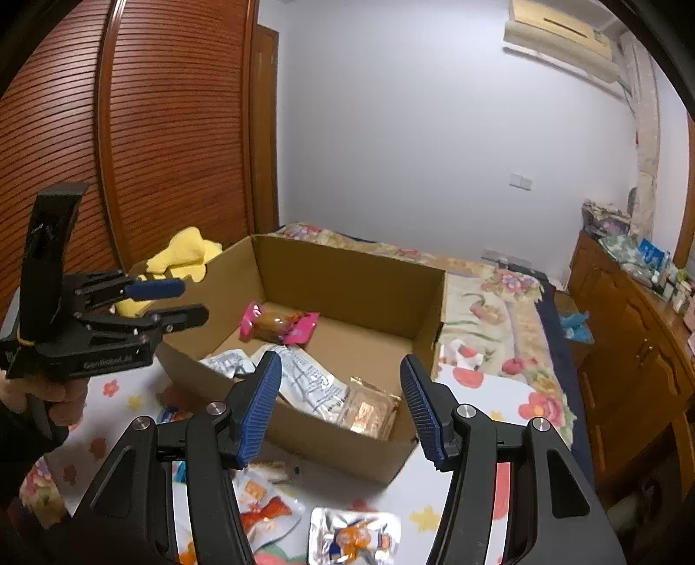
**Question:** What's the camera depth reading for the open cardboard box seen at column 348, row 278? Use mm.
**Answer:** 362

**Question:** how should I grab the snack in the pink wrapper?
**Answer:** Pinch it gently around the middle and lift it straight up so it clears the box walls.

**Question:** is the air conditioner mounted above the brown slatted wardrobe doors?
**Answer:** No, it's high on the wall at the right.

**Question:** What's the spatial distance between the white packet seen at column 309, row 383 and the pink snack packet seen at column 278, row 324? Use mm.
**Answer:** 105

**Question:** Guess how far the brown cracker packet seen at column 369, row 411 is from the lens. Use mm.
**Answer:** 256

**Question:** What's the 3D distance the silver packet seen at column 226, row 363 to the open cardboard box seen at column 348, row 278? Use mm.
**Answer:** 194

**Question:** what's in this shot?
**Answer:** A bedroom scene with a cardboard box of packaged snacks on a flowered tabletop, a black gripper in the foreground and another hand-held gripper on the left.

